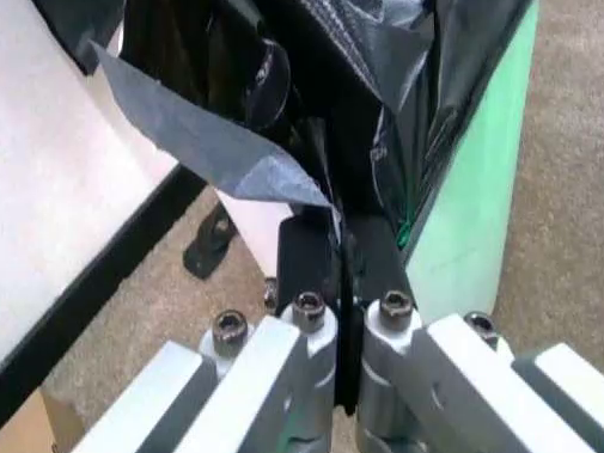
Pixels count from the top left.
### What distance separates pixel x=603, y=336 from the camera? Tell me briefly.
319 millimeters or so.

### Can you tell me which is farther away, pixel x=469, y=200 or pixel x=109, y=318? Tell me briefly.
Probably pixel x=109, y=318.

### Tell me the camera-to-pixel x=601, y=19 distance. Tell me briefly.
That's 493 millimeters.

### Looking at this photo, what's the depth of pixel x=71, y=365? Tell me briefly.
The camera is 484 millimeters from pixel x=71, y=365.

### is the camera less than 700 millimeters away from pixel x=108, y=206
yep

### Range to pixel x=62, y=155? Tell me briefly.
Depth: 435 millimeters.

